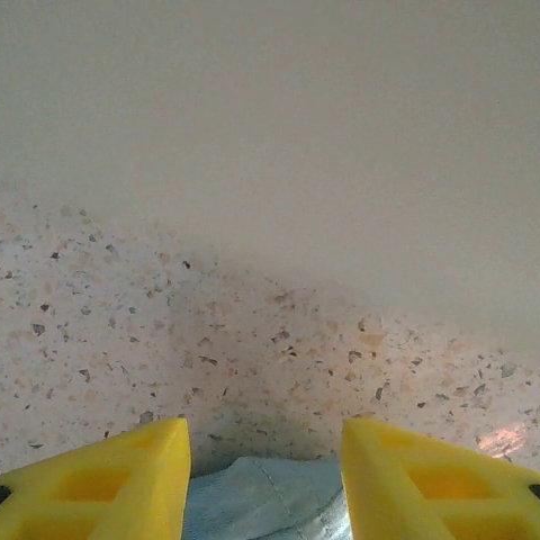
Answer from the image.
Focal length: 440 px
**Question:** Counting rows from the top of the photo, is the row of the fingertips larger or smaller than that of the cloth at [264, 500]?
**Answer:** smaller

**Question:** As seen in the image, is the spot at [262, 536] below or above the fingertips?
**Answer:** below

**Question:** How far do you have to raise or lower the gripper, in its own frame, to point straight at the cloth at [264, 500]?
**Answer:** 28 millimeters down

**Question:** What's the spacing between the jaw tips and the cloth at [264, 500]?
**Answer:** 28 millimeters

